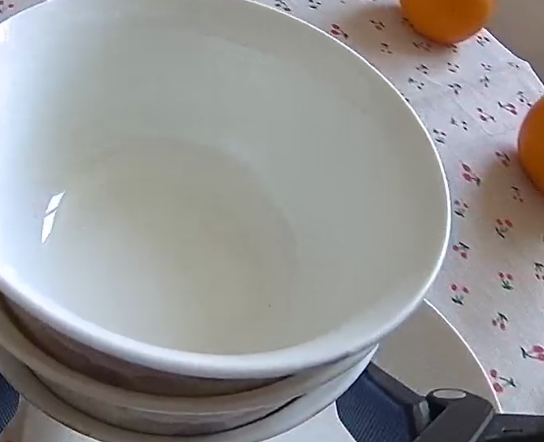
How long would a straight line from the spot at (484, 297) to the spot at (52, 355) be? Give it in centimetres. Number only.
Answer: 28.5
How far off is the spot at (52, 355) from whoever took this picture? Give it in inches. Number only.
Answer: 3.7
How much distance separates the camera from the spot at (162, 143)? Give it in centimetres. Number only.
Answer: 15.2
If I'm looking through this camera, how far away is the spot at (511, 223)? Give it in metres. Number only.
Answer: 0.375
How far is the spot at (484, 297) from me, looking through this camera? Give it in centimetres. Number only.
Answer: 33.1
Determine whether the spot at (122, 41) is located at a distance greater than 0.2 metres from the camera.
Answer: Nope.
